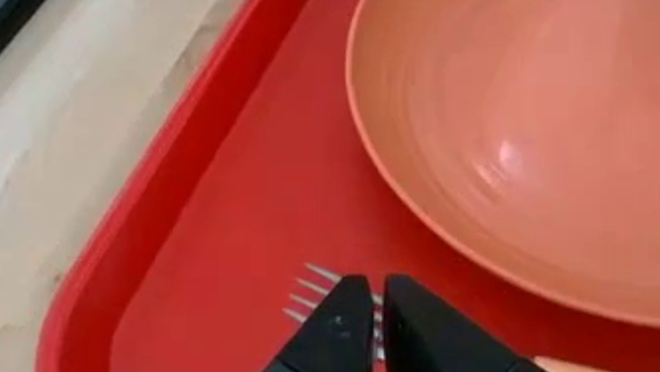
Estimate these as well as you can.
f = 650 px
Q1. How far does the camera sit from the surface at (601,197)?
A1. 26.7 centimetres from the camera.

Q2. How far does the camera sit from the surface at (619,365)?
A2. 23.8 centimetres from the camera.

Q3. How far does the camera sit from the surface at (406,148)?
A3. 28.5 centimetres from the camera.

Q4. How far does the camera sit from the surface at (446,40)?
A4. 31.3 centimetres from the camera.

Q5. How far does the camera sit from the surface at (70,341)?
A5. 25.5 centimetres from the camera.

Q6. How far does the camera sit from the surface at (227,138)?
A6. 32.1 centimetres from the camera.

